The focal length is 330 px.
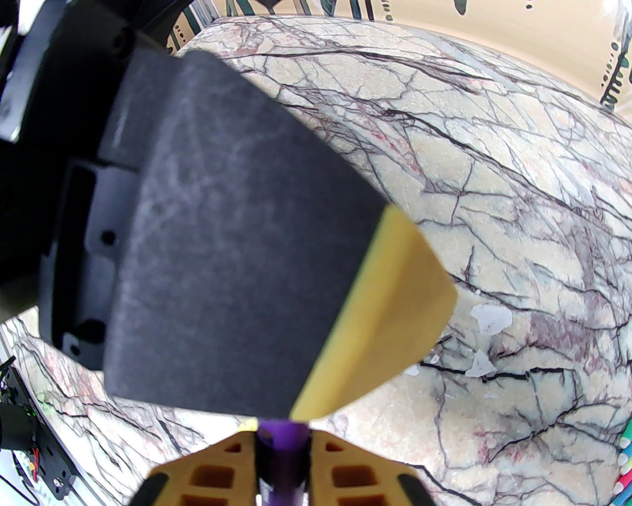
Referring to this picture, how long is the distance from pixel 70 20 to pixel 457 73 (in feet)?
1.364

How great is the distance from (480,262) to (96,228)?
258mm

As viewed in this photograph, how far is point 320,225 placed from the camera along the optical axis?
1.57 inches

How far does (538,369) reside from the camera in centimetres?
17.9

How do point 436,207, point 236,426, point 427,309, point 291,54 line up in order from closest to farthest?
1. point 427,309
2. point 236,426
3. point 436,207
4. point 291,54

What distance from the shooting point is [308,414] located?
47 millimetres

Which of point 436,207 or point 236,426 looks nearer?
point 236,426

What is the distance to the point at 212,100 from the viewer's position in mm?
36

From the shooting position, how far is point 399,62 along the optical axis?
0.341 meters

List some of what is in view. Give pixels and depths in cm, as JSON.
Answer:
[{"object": "short purple felt-tip marker", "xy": [281, 445], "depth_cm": 7.5}]

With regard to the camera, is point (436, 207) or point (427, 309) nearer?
point (427, 309)

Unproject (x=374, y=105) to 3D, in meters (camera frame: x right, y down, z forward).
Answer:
(0.096, -0.160, 0.318)

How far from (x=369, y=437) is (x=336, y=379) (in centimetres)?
19.8

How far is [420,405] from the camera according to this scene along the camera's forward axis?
20.0cm

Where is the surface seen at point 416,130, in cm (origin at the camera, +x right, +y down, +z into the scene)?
(13.1, -12.4, 29.2)

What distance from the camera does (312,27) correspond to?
424 millimetres

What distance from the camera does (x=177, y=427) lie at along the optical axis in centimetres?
23.9
